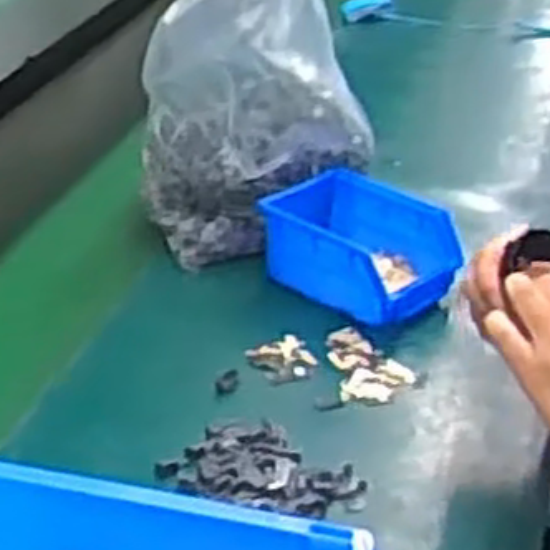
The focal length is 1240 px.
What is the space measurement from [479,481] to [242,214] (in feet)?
1.148

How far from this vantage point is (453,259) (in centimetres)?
105.3

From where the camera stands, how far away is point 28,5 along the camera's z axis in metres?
1.982

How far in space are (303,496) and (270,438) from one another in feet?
0.188

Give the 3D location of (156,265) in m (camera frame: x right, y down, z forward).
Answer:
(-0.104, -0.008, 1.090)

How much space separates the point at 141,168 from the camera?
118.0 centimetres

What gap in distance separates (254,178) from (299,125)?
0.196 feet

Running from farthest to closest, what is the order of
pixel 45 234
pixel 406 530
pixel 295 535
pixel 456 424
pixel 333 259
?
pixel 45 234
pixel 333 259
pixel 456 424
pixel 406 530
pixel 295 535

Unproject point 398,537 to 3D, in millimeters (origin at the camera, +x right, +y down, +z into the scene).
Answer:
(78, 166, 792)

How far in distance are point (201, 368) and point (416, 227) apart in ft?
0.827

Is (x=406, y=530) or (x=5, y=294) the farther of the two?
(x=5, y=294)

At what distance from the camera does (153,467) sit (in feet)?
2.717

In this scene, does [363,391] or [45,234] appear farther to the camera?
[45,234]

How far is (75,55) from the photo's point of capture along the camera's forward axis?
1631 millimetres

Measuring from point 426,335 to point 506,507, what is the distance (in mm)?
247

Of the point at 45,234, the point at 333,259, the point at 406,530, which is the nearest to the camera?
the point at 406,530

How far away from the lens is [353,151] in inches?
44.05

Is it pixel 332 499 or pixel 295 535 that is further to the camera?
pixel 332 499

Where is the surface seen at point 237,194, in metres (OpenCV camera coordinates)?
(-0.033, -0.070, 1.088)

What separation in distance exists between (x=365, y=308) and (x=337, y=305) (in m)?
0.033

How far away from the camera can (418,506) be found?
836mm

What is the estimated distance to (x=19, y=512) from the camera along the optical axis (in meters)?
0.763

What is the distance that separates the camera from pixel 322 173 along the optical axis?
1.111 m
